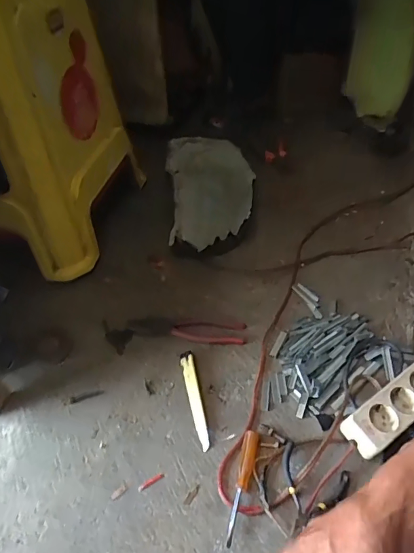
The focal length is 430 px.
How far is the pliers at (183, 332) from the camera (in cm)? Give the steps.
Edge pixels: (105, 337), (247, 327)
Real size parallel to the image plane ≈ 23.8 cm
Size in pixels = √((247 − 105)² + (337 − 327)²) = 142 px
Distance from the camera = focal length × real size ÷ size in pixels = 430 × 23.8 ÷ 142 = 72.1 cm
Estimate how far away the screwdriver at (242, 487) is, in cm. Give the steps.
Edge pixels: (249, 430), (229, 548)
Real size parallel to the image plane ≈ 15.4 cm
Size in pixels = √((249 − 229)² + (548 − 430)²) = 120 px
Distance from the camera = focal length × real size ÷ size in pixels = 430 × 15.4 ÷ 120 = 55.2 cm
